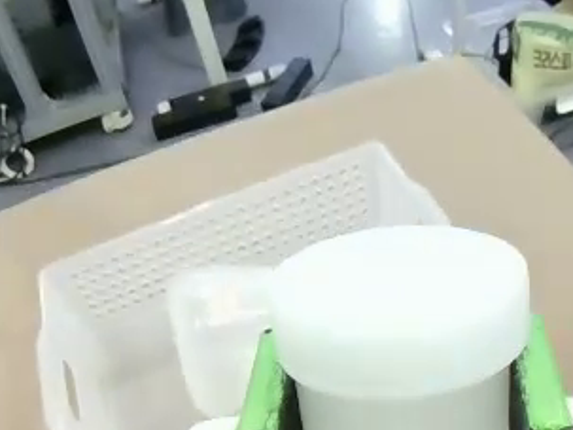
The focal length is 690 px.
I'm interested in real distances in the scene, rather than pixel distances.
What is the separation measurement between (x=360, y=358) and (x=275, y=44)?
2.529 meters

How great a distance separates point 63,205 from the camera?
2.234 ft

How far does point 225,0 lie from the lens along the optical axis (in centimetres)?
271.5

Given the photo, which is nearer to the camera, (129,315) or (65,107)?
(129,315)

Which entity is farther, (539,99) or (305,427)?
(539,99)

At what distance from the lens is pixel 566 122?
1.916m

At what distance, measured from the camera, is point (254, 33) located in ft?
8.361

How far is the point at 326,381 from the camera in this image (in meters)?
0.118

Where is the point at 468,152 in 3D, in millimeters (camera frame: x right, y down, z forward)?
(165, -57, 609)

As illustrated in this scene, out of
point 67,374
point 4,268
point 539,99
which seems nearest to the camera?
point 67,374

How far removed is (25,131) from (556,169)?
2106 millimetres

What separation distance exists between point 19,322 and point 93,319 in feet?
0.304

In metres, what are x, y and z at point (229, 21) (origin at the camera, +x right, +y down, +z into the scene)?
(-0.242, -0.772, 2.691)

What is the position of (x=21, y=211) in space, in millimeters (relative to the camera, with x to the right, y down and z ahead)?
(-282, -4, 693)

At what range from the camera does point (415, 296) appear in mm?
118

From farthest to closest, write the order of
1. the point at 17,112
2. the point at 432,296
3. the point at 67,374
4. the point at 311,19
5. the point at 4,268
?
the point at 311,19 → the point at 17,112 → the point at 4,268 → the point at 67,374 → the point at 432,296

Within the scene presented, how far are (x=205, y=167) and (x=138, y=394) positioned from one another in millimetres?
252

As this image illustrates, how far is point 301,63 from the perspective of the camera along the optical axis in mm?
2341

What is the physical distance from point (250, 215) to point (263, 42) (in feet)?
7.075

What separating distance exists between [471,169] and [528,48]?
4.112 feet

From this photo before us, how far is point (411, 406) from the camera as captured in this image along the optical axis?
11.5 cm

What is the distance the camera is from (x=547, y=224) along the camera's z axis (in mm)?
528

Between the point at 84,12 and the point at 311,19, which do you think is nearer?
the point at 84,12
